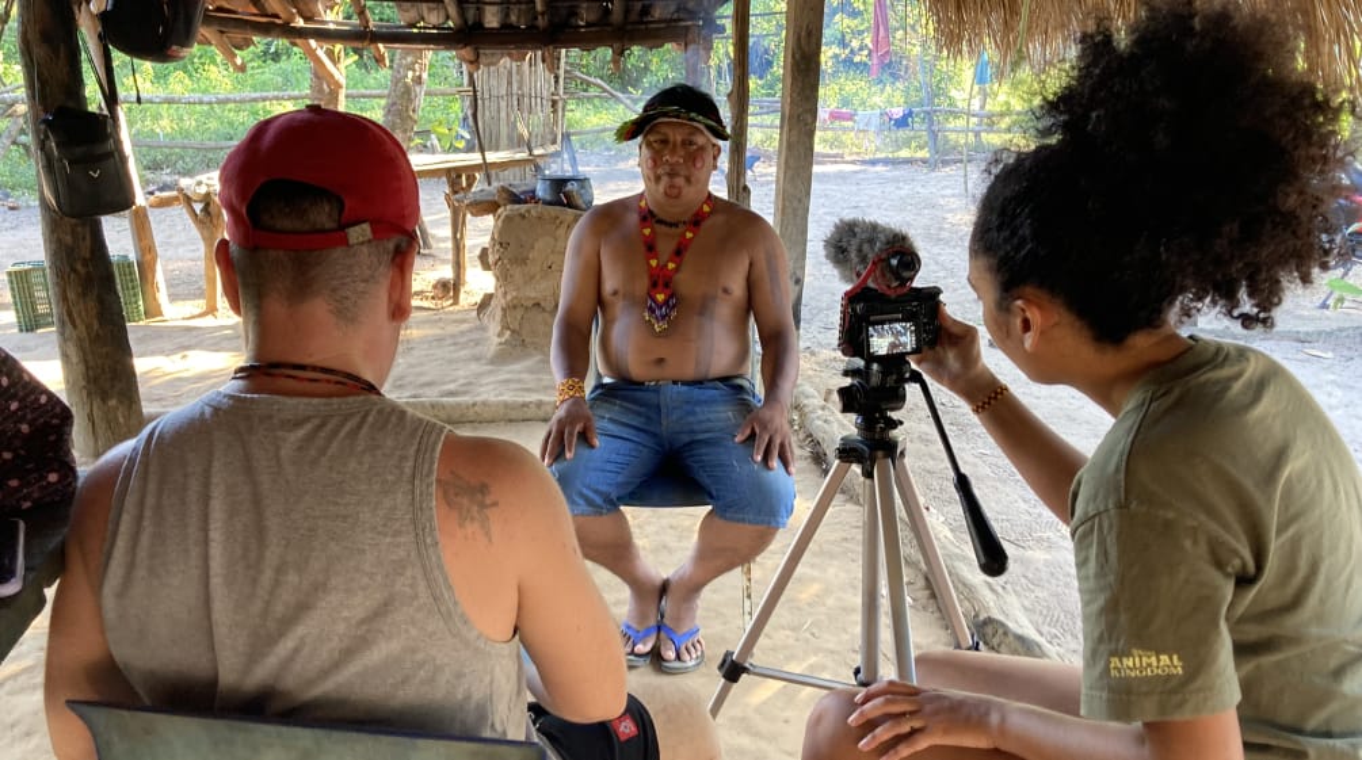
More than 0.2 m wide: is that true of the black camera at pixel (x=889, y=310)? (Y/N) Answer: N
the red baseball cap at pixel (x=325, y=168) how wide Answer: 0.19 m
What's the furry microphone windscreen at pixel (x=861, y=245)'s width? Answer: 0.08 m
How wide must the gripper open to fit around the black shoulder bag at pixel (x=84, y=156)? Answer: 0.20 m
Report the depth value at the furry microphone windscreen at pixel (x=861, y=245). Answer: 1.83 m
